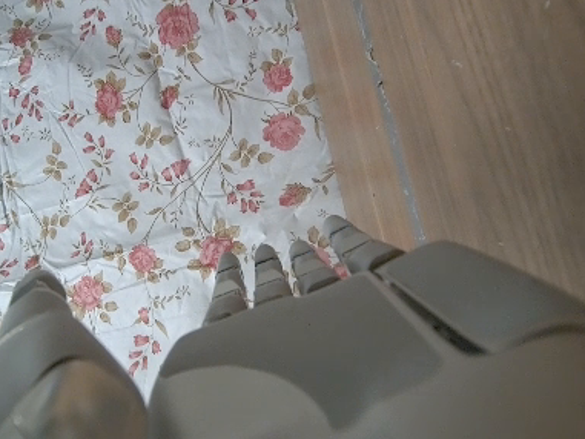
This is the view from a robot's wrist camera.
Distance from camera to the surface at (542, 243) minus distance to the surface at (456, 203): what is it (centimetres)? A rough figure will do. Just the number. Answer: -6
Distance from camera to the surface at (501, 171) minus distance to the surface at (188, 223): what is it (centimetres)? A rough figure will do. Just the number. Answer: -37
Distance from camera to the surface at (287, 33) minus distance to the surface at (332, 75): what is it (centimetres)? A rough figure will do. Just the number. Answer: 15
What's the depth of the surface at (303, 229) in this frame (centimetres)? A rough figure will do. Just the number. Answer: 55
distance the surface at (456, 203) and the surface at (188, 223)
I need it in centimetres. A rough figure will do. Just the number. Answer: 42
